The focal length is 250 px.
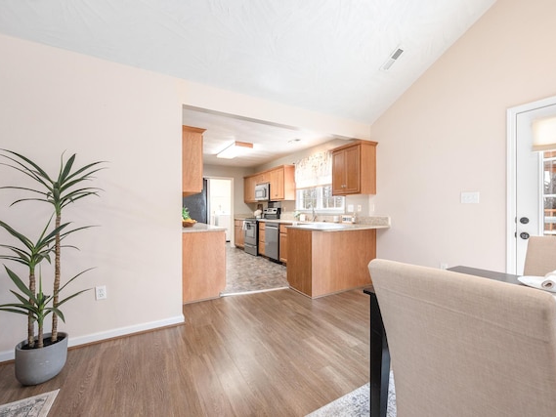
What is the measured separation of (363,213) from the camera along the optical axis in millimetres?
4002

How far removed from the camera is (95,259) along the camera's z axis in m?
2.13

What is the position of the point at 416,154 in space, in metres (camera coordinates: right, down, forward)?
(1.81, -0.70, 3.17)

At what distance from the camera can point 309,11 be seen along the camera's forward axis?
2.13 meters

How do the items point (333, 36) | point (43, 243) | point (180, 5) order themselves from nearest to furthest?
point (43, 243) < point (180, 5) < point (333, 36)

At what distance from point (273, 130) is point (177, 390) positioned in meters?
3.44

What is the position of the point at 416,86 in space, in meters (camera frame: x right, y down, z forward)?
(1.80, -1.58, 3.15)

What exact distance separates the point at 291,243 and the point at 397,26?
2.72 m

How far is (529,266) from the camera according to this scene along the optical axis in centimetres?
147

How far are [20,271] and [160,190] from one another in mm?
1136

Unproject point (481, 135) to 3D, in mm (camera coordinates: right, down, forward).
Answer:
(2162, -776, 2561)

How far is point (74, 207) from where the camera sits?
2.05 meters

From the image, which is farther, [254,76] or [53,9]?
[254,76]

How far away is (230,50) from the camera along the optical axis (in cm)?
234

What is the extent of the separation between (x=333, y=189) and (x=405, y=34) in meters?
2.20

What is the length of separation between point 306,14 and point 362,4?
1.64 feet

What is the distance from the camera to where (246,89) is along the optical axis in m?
2.77

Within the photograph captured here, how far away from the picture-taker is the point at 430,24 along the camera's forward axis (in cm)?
248

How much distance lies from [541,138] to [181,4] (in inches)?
129

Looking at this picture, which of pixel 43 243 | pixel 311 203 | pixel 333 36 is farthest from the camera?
pixel 311 203

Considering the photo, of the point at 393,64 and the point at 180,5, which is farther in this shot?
the point at 393,64

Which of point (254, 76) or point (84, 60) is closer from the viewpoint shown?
point (84, 60)

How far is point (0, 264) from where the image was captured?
1858mm
